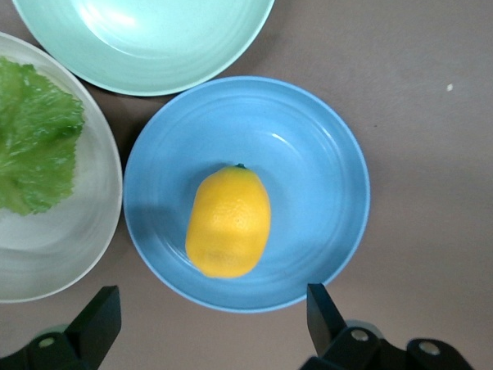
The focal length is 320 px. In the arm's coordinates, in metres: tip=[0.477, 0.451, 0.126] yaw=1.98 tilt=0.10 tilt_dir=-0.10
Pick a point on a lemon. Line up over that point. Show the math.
Lemon: at (228, 222)
Spot straight below the gripper: (221, 245)
Gap right in the picture ≈ 0.005 m
Gap up in the picture ≈ 0.016 m
Picture right, in the arm's axes = (cos(yaw), sin(yaw)) = (cos(1.98), sin(1.98)) = (-0.398, 0.917)
Picture up, in the arm's axes = (-sin(yaw), cos(yaw)) = (-0.917, -0.398)
Move = gap right × picture right + gap up × picture up = 0.005 × (-0.398, 0.917) + 0.016 × (-0.917, -0.398) = (-0.017, -0.002) m
New position = tip + move = (0.477, 0.451) + (-0.017, -0.002) = (0.460, 0.449) m
Length of the move = √((-0.017)² + (-0.002)²) = 0.017 m
Already lined up (within 0.02 m)? 0.017 < 0.02, so yes
